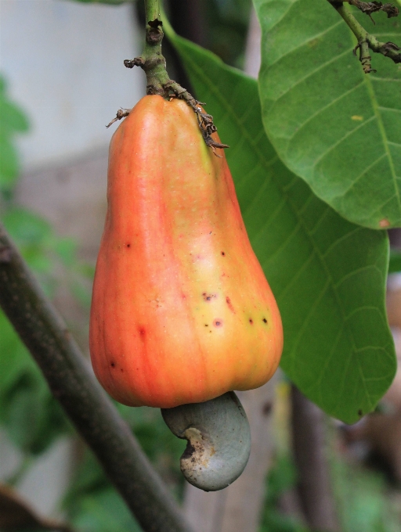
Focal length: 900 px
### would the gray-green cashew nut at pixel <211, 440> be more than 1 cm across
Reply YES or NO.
YES

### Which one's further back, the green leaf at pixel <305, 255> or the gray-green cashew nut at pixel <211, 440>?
green leaf

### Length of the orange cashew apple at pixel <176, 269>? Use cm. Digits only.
7.8

